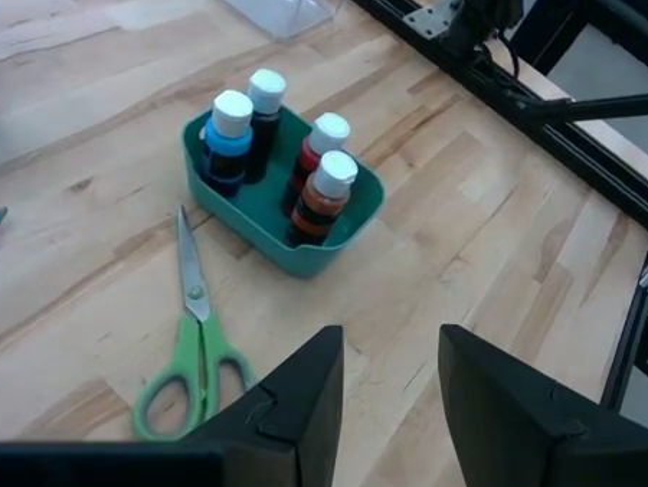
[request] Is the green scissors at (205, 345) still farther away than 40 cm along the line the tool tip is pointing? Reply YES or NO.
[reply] NO
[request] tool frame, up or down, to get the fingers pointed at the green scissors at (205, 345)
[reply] down
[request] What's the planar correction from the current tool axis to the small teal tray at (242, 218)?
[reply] 94 mm to the left, 35 mm down
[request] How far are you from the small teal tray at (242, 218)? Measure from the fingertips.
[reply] 267 mm
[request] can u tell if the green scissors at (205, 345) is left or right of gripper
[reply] left
